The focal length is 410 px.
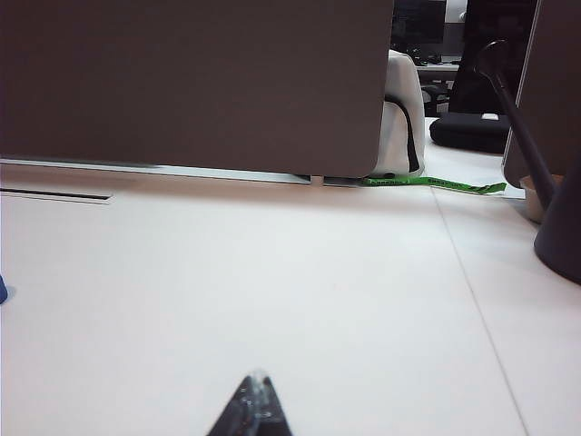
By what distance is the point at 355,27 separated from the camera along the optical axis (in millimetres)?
608

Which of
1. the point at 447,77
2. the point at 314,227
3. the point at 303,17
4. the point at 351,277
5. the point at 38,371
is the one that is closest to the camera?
the point at 38,371

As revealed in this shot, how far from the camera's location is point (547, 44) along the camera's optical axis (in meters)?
0.58

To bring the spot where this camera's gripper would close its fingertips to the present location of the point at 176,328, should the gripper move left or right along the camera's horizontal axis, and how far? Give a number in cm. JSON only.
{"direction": "left", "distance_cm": 10.0}

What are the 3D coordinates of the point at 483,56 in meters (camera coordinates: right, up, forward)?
(0.269, 0.230, 0.595)

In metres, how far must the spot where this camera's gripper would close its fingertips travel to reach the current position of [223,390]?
0.24

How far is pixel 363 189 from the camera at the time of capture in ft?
2.34

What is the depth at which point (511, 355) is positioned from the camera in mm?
347

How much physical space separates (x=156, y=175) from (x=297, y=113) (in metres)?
0.29

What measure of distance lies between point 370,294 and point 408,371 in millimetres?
105

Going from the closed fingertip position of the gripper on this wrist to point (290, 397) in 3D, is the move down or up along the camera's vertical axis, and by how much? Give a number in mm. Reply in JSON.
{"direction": "down", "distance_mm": 97}

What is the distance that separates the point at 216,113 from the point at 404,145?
13.02 inches

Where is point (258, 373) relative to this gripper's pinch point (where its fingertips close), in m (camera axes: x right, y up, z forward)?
(-0.021, -0.087, 0.232)

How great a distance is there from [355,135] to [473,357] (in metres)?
0.42

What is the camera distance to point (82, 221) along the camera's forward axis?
58.7 cm

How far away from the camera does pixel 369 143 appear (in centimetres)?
67.7

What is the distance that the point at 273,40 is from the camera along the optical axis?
0.63 m

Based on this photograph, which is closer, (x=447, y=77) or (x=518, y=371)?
(x=518, y=371)

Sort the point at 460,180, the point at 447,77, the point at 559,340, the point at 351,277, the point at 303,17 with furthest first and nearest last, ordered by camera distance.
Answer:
1. the point at 447,77
2. the point at 460,180
3. the point at 303,17
4. the point at 351,277
5. the point at 559,340

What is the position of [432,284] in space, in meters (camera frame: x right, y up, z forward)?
(0.147, -0.073, 0.445)

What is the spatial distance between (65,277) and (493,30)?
3.03 metres

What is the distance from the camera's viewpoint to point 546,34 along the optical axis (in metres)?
0.57

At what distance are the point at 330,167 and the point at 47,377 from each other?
0.51 meters

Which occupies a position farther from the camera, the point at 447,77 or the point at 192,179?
the point at 447,77

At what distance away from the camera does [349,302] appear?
414mm

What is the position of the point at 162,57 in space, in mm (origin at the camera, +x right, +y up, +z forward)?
(-215, 258, 672)

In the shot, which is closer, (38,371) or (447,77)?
(38,371)
